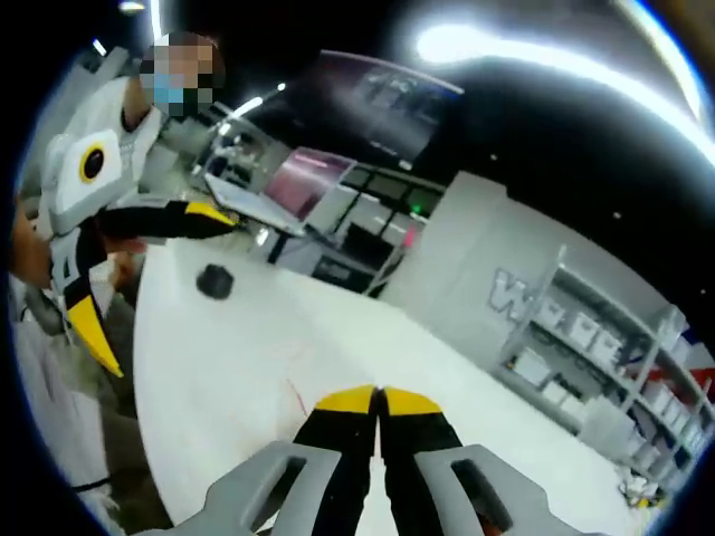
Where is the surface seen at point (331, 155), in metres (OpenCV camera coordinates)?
(-0.120, -0.375, 0.654)

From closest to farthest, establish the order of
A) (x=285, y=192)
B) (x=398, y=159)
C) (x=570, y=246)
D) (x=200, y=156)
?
(x=398, y=159)
(x=285, y=192)
(x=570, y=246)
(x=200, y=156)

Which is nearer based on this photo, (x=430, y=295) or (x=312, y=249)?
(x=312, y=249)

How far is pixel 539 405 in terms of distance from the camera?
71.68 inches

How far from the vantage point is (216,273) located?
0.325m

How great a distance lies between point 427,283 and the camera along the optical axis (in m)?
2.809

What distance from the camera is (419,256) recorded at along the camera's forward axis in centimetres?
293.0

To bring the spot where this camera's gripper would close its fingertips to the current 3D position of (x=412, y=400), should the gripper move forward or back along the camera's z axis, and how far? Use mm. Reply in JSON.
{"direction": "back", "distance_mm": 36}

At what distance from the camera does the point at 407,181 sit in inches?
162.67

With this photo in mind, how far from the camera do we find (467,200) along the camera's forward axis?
2.790m

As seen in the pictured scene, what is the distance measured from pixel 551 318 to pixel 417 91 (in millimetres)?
2199

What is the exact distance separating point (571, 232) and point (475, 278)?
4.850ft

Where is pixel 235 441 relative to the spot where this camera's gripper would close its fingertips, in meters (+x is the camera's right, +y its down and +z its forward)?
(-0.126, 0.083, 0.014)

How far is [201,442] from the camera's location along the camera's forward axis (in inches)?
4.62

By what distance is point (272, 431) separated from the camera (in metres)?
0.179

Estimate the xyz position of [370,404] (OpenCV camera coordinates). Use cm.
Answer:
(0.0, 5.2, 8.8)

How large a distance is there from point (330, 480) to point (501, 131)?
2.875 m

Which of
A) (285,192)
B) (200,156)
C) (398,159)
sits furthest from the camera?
(200,156)

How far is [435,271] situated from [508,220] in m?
1.203

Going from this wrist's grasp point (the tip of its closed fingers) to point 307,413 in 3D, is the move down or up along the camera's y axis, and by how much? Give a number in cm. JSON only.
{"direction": "down", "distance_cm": 9.9}

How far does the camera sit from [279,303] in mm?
463

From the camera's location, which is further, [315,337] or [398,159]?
[398,159]

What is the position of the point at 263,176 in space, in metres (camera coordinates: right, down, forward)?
(-2.329, -2.203, 4.462)

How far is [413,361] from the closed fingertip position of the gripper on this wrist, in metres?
0.521

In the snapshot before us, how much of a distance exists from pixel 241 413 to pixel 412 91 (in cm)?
82.8

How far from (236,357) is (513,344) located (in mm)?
2135

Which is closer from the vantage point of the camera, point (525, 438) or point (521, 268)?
point (525, 438)
